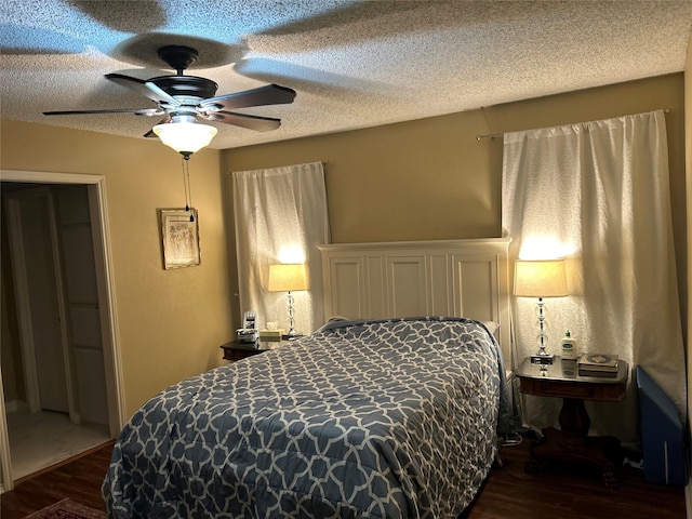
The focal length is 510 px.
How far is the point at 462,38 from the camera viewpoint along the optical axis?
2.38m

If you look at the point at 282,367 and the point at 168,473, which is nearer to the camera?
the point at 168,473

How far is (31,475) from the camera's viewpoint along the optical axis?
353 centimetres

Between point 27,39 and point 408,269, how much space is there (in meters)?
2.81

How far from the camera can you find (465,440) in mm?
2709

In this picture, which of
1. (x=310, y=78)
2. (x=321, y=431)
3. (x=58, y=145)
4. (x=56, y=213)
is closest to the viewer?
(x=321, y=431)

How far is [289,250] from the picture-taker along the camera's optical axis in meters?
4.70

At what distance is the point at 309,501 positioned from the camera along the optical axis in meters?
2.08

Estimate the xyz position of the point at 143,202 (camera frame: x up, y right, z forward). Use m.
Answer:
(0.47, -1.69, 4.29)

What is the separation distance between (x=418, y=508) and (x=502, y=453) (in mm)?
1537

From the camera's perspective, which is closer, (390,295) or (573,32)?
(573,32)

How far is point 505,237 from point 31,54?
300 centimetres

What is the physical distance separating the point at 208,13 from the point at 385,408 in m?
1.81

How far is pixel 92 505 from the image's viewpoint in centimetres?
309

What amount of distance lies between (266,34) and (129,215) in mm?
2480

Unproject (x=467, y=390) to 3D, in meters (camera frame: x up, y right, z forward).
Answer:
(-0.72, 0.67, 2.83)

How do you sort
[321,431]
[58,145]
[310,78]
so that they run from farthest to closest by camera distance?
[58,145], [310,78], [321,431]

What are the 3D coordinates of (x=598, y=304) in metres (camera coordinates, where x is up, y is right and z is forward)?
(-0.30, 1.67, 3.41)

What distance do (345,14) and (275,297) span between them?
3118 mm

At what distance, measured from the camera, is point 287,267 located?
4.47 meters

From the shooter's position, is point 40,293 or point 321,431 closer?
point 321,431

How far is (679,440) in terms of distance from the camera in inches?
114

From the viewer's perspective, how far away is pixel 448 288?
389 centimetres
